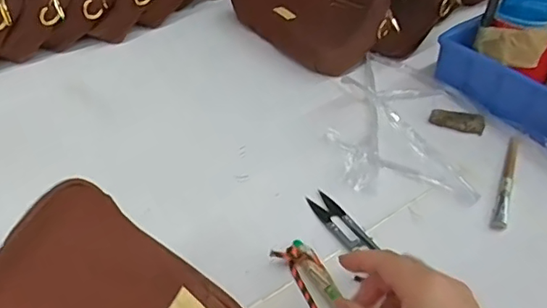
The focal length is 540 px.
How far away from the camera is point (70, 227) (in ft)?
0.762

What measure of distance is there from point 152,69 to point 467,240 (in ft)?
1.261

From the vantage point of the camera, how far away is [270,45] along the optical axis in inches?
26.38

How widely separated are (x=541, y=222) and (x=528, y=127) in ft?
0.380

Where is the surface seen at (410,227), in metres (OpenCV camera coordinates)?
(0.115, 0.062, 0.470)

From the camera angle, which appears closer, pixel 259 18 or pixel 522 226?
pixel 522 226

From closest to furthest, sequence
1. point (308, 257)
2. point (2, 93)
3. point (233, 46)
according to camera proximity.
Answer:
1. point (308, 257)
2. point (2, 93)
3. point (233, 46)

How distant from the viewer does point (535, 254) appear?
447 mm

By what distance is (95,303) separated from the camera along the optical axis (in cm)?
22.5

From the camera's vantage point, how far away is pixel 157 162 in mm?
531

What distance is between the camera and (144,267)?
24.6cm

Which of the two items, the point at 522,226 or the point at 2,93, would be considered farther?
the point at 2,93

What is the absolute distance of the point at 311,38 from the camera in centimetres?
63.1

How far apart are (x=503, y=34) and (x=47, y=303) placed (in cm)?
52.2

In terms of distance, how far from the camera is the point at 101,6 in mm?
621

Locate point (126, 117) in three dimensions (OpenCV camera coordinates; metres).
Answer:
(-0.161, -0.040, 0.575)

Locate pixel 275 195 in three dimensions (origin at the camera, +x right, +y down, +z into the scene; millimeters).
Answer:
(1, 37, 492)

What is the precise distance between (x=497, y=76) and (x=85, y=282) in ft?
1.539

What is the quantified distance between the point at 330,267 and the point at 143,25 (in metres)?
0.428

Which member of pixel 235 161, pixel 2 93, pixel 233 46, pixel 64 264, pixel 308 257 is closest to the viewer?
pixel 64 264

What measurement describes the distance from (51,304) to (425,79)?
51.8 cm

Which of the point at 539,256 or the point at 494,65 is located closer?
the point at 539,256

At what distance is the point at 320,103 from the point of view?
58.3cm
